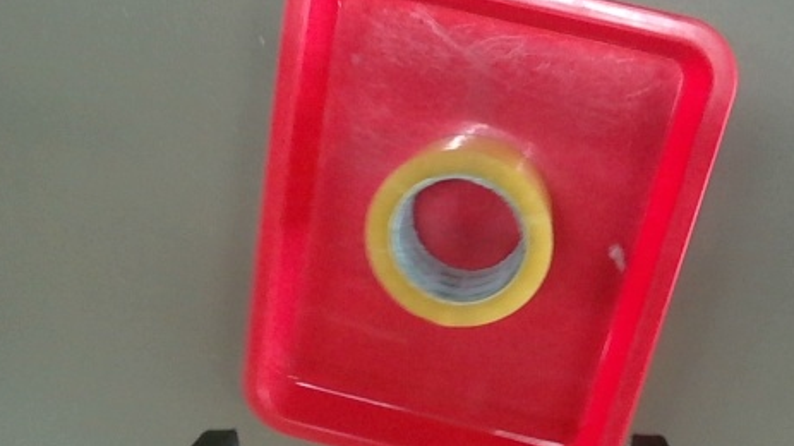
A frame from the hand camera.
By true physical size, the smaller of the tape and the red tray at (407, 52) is the tape.
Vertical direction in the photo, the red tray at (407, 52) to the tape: down.
